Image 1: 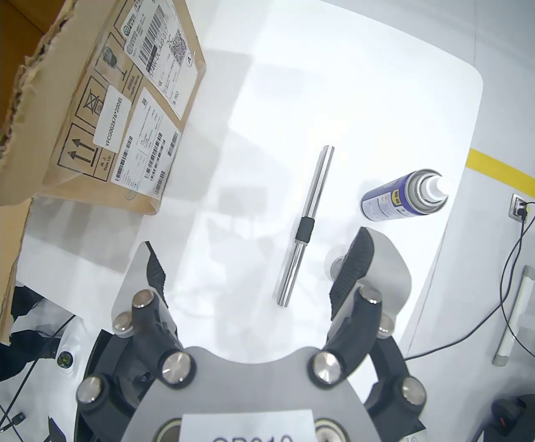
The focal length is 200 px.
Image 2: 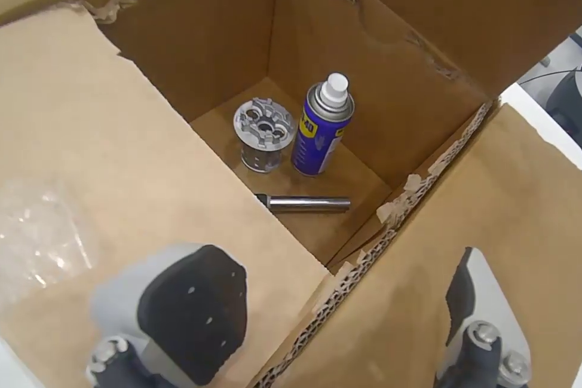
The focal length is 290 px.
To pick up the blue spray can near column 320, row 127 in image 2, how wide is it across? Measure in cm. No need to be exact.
~4 centimetres
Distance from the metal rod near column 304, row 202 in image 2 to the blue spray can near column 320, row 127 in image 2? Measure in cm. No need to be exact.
~8 centimetres
